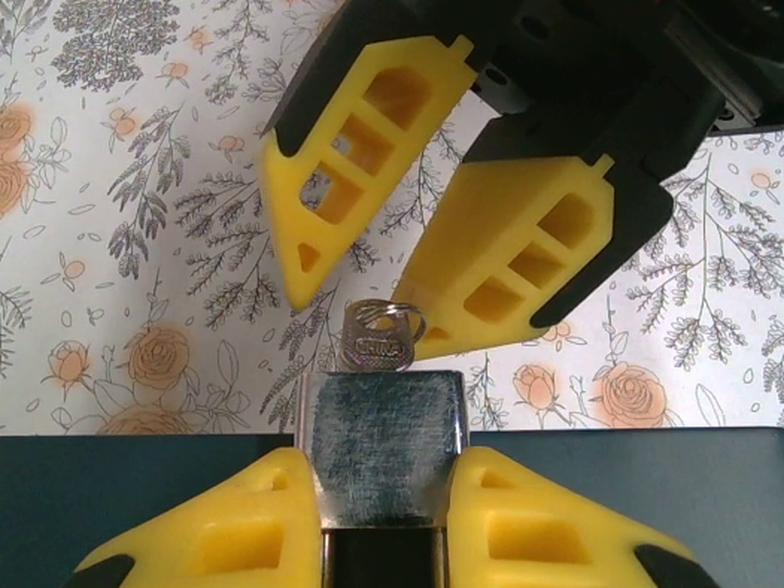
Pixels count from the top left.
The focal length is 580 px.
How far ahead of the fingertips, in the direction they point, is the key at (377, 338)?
0.023 meters
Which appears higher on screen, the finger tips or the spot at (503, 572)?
the finger tips
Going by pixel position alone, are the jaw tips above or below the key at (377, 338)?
below
